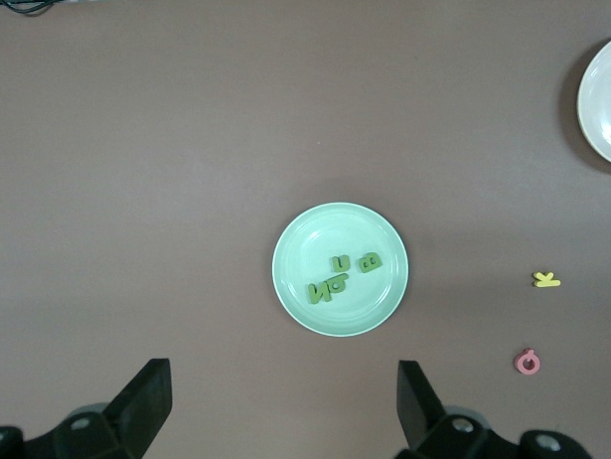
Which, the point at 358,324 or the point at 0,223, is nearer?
the point at 358,324

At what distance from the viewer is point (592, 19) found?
0.549m

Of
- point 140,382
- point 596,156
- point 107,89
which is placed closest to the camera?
point 140,382

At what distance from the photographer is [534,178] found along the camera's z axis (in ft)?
1.854

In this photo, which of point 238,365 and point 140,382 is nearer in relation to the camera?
point 140,382

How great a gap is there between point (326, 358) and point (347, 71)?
44.2cm

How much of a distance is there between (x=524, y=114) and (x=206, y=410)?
0.673m

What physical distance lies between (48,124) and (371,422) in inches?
27.68

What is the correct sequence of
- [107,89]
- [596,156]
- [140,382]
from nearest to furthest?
[140,382], [596,156], [107,89]

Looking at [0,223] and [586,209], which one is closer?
[586,209]

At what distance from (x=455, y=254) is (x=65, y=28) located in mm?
703

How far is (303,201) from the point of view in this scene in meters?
0.594

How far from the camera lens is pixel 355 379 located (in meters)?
0.601

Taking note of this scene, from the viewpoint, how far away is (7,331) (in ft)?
2.105

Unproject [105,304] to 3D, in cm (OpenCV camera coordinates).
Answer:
(-32.7, 12.3, 62.6)

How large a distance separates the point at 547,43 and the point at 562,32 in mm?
24

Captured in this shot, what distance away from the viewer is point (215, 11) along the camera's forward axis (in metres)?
0.591

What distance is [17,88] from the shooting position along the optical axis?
621 millimetres

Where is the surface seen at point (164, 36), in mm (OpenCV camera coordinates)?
(-218, -299, 598)

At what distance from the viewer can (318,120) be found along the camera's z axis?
58.6cm

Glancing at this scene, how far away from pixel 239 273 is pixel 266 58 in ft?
1.094

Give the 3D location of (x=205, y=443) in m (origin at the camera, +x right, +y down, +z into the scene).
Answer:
(-0.166, 0.353, 0.625)

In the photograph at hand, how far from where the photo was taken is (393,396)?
23.51 inches
